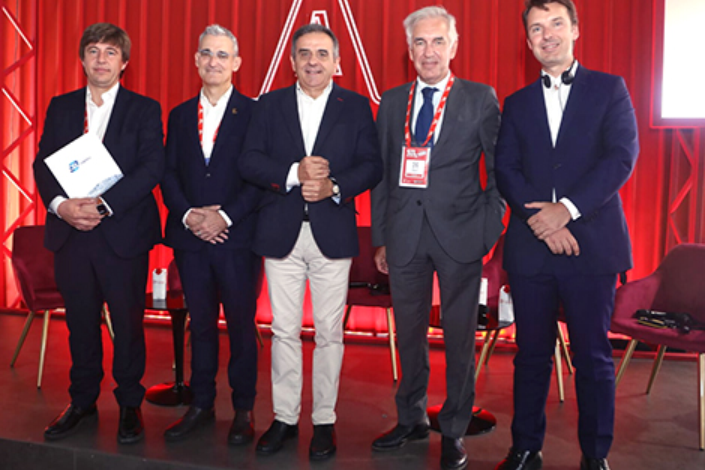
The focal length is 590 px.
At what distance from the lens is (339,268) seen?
244 cm

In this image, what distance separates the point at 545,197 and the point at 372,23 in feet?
9.11

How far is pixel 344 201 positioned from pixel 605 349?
112cm

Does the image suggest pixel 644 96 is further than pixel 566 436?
Yes

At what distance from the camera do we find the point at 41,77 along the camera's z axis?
5132mm

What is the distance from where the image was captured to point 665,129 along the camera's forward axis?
422 cm

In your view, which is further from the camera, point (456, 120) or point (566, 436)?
point (566, 436)

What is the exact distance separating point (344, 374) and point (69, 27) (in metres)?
3.82

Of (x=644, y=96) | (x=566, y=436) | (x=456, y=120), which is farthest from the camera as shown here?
(x=644, y=96)

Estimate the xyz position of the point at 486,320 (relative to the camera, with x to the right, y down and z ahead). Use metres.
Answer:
(0.72, 0.46, 3.24)

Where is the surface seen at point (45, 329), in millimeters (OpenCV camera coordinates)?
(-1785, 549, 3418)

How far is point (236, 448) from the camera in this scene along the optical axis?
8.26 feet

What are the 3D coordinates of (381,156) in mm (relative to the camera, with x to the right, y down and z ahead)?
(124, -333, 2522)

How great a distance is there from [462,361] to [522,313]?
318mm

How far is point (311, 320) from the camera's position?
15.5 feet

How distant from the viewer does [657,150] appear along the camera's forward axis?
425 cm

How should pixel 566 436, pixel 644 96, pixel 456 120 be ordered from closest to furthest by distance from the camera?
1. pixel 456 120
2. pixel 566 436
3. pixel 644 96

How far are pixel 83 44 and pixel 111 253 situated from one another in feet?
2.99

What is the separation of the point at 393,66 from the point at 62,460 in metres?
3.37

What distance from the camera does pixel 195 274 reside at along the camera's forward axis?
102 inches

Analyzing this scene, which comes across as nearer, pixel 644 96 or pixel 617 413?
pixel 617 413

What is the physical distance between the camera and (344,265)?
2.45 metres

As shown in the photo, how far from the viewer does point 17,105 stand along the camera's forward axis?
509 centimetres
